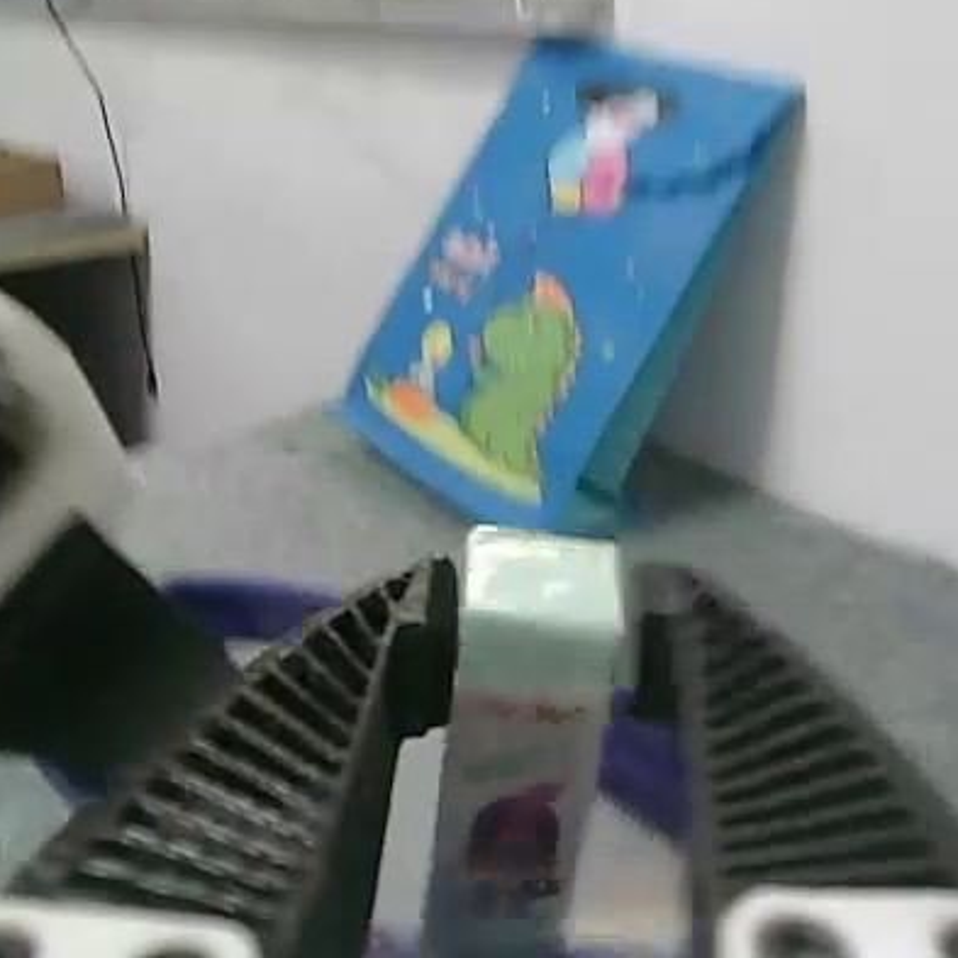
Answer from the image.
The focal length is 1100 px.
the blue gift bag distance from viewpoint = 535 millimetres.
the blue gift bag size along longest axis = 235 millimetres.
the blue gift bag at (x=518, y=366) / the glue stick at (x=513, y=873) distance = 407 millimetres.
